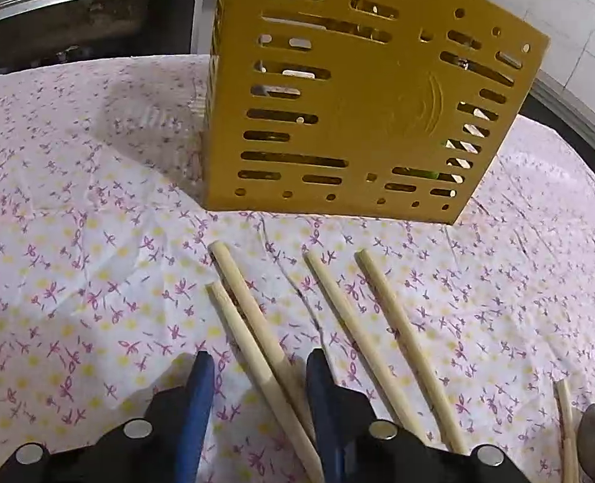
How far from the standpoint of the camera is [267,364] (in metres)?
0.12

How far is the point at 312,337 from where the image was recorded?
0.14m

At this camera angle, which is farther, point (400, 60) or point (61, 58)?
point (61, 58)

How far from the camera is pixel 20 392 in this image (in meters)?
0.09

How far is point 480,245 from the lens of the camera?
204 millimetres

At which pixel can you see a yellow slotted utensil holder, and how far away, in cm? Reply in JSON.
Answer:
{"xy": [352, 92], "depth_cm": 13.9}

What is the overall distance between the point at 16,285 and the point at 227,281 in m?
0.09

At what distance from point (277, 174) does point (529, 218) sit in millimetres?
210

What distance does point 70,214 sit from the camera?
14.4 cm

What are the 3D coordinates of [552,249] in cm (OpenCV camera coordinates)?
(19.7, 0.1, 23.0)

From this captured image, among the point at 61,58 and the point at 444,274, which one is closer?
the point at 444,274

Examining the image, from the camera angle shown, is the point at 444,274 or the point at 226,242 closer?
the point at 226,242

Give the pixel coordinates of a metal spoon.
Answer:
(592, 439)

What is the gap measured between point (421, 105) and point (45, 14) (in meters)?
0.81

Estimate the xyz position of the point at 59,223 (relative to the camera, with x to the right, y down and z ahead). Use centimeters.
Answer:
(-10.7, -1.0, 14.0)

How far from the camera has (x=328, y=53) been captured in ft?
0.41

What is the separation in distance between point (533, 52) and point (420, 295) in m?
0.14

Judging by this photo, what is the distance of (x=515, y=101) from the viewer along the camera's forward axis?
5.99 inches

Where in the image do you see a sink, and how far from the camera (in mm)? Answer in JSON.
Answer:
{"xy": [70, 9], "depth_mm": 558}

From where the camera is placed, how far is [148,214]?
156 millimetres
